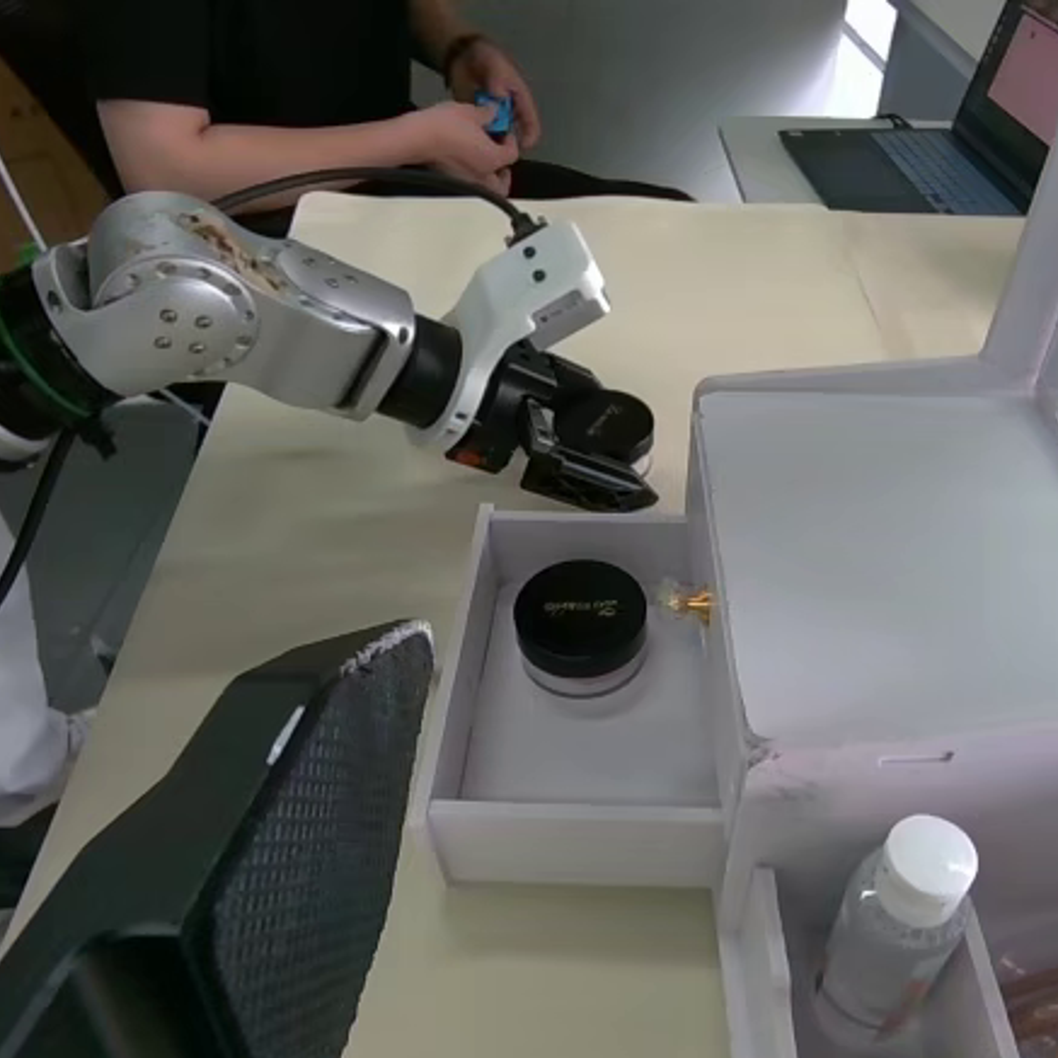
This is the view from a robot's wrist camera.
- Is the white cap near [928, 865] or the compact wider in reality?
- The compact
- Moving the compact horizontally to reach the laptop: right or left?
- Right
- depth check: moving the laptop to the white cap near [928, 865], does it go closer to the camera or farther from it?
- Closer
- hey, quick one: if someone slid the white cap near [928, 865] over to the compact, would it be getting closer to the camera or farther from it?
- Farther
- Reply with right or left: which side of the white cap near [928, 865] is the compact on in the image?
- Left
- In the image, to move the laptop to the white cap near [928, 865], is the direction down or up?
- Down
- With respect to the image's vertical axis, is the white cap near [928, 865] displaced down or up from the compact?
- Down
